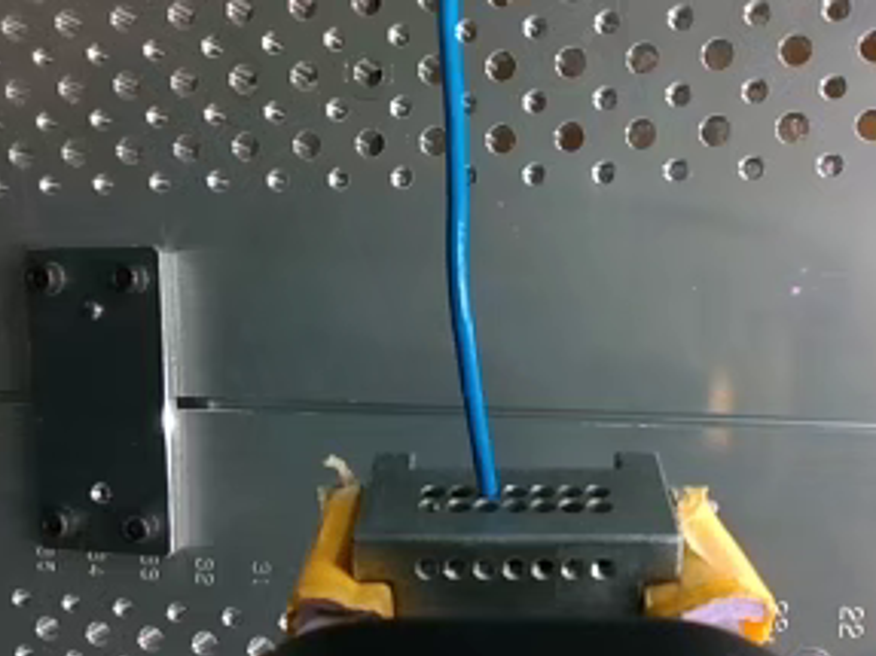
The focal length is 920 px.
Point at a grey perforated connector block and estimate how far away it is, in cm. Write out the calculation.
Position in the image: (550, 550)
Edge pixels: (358, 535), (679, 535)
Size in pixels = 679 − 358 = 321 px
Real size ≈ 4.0 cm
Depth = focal length × real size ÷ size in pixels = 920 × 4.0 ÷ 321 = 11.5 cm
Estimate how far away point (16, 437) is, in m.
0.31
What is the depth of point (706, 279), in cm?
25.7
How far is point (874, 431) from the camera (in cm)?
25.1
